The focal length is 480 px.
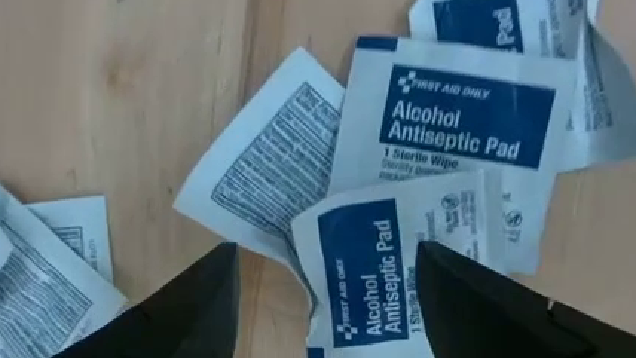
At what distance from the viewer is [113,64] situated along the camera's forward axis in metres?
0.126

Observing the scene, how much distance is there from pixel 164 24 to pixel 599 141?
0.359 feet

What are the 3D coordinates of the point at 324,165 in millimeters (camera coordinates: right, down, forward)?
(1, -3, 118)

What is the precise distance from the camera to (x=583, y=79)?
112 millimetres

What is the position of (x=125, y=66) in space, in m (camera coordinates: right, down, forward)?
(-0.051, -0.030, 0.126)

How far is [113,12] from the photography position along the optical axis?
12.5cm

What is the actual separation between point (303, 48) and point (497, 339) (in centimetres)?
8.0

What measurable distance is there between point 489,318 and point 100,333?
58 mm

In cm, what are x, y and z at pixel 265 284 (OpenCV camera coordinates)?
(-1.4, 2.8, 12.6)

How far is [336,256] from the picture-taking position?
0.379ft

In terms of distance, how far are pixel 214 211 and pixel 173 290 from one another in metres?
0.041

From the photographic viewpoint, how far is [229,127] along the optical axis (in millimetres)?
117

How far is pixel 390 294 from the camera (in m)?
0.117

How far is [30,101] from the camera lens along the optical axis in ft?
0.423

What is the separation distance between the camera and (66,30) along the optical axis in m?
0.127

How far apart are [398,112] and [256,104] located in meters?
0.034

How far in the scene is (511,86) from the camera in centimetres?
11.4
